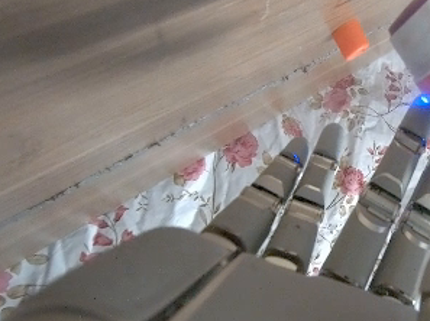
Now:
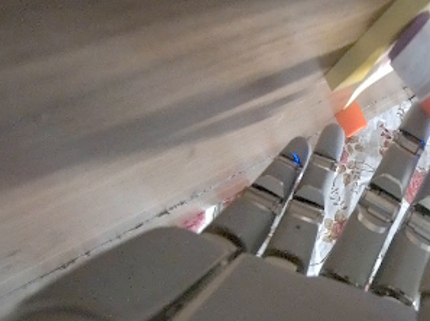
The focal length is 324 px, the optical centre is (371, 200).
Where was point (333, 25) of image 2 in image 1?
out of view
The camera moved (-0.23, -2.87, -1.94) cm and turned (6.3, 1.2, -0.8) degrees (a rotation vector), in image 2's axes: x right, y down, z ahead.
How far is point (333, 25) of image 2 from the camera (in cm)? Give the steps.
Match in image 1: out of view, so can't triangulate
Depth: about 11.6 cm
